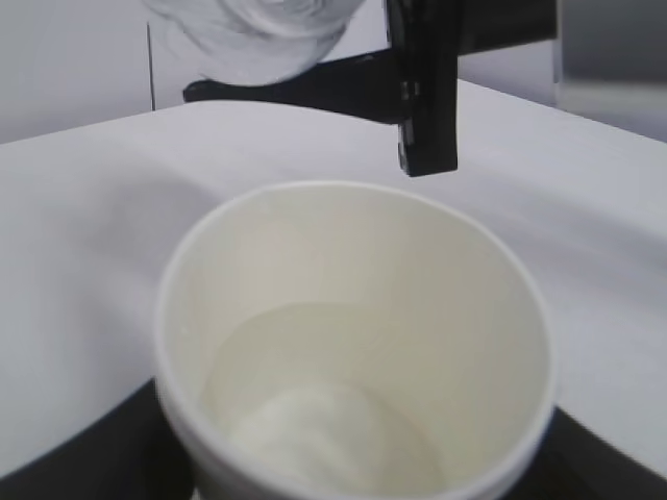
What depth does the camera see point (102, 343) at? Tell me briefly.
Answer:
I'd estimate 20.9 cm.
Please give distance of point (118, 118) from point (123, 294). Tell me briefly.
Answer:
Looks like 24.1 cm.
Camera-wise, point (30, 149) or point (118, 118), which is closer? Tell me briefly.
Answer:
Point (30, 149) is in front.
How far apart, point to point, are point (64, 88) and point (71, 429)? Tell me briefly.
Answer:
Looks like 29.1 cm.
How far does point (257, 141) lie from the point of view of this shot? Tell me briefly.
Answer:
Somewhere near 41.1 cm.
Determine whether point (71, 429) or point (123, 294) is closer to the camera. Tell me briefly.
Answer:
Closer: point (71, 429)
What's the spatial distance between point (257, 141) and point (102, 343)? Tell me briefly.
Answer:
Around 23.6 cm.
